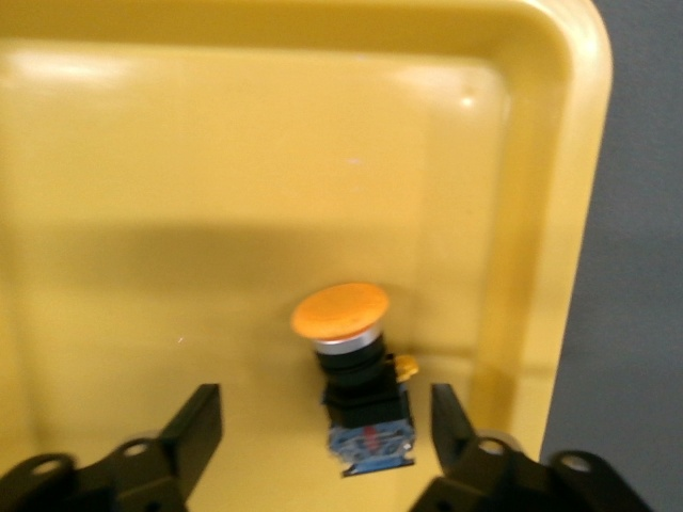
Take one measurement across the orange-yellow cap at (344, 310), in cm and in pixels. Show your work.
Real span ≈ 3.8 cm
Edges: (292, 321), (388, 302)
Apparent span = √((388 - 292)² + (321 - 302)²) = 98 px
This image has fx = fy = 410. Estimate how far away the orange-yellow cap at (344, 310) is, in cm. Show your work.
Distance = focal length × real span / apparent span = 410 × 3.8 / 98 = 15.9 cm
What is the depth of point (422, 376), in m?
0.20
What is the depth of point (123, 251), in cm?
18.4
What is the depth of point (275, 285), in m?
0.19
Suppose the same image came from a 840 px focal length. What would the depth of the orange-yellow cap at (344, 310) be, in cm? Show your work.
Distance = focal length × real span / apparent span = 840 × 3.8 / 98 = 32.6 cm
